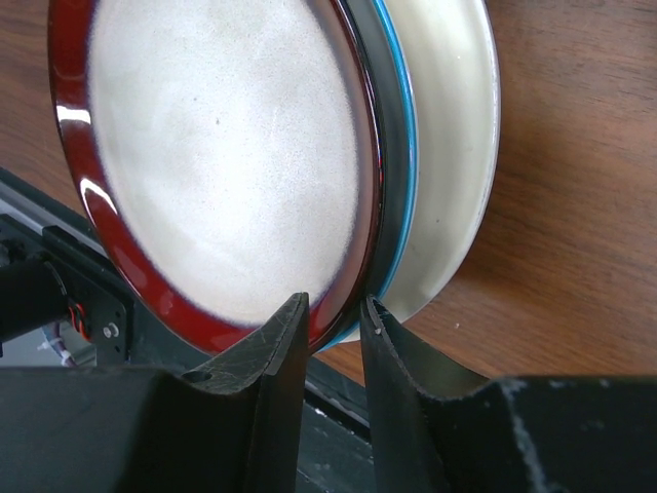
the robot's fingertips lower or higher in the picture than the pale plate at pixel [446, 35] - lower
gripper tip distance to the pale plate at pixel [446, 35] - 9.6 cm
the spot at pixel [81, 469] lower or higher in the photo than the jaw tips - lower
